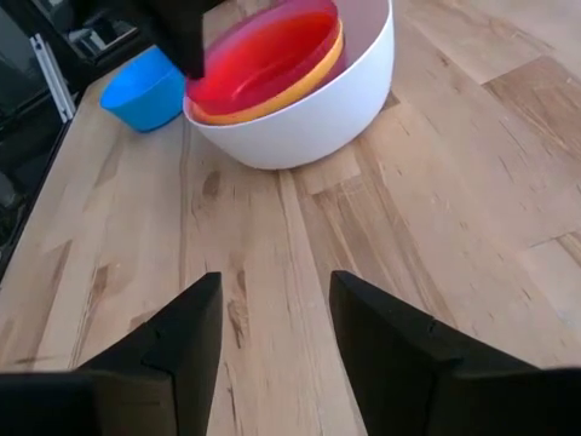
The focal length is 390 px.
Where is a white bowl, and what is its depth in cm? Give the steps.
Location: (281, 141)
Edge pixels: (220, 147), (394, 49)
Span in pixels = sqrt((394 - 220)^2 + (147 - 49)^2) = 200 px
Real span ≈ 12.6 cm
Depth = focal length * real span / span in pixels = 390 * 12.6 / 200 = 24.6 cm
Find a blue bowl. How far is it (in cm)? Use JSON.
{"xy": [142, 97], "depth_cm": 40.3}
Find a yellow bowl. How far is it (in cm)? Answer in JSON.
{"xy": [308, 82], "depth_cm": 23.7}
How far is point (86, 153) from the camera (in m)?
0.50
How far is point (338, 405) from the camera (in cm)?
17.4
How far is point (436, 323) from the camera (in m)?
0.07
